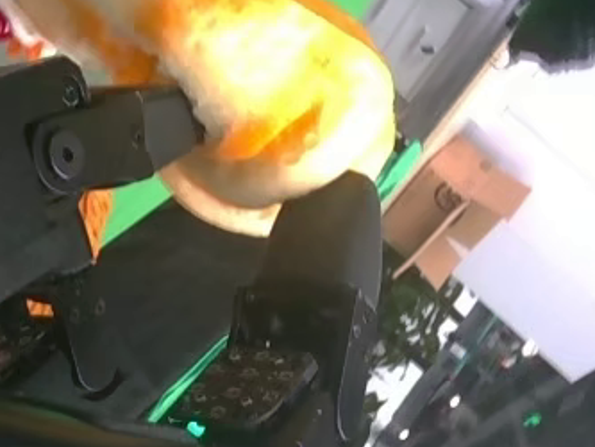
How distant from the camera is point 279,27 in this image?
14.2cm

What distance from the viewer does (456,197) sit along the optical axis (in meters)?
2.524

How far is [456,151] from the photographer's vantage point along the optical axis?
2.624 m

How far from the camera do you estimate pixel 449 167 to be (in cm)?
256.7

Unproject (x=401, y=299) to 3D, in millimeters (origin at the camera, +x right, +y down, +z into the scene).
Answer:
(743, 555, 5045)

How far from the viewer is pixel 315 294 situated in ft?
0.501

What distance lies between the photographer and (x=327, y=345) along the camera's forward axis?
14.7cm

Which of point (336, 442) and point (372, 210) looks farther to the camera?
point (372, 210)

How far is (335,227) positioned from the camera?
0.159 m

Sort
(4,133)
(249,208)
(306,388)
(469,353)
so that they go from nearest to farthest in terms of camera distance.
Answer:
(4,133) < (306,388) < (249,208) < (469,353)

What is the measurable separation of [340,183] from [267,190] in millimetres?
18

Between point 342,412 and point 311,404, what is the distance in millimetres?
11

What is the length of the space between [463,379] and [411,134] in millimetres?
4048

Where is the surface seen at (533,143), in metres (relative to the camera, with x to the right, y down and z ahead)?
(0.857, -0.284, 2.623)

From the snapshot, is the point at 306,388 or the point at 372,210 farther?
the point at 372,210

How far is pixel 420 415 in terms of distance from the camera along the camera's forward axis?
240.15 inches

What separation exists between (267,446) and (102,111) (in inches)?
2.54

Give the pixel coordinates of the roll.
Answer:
[211, 61]
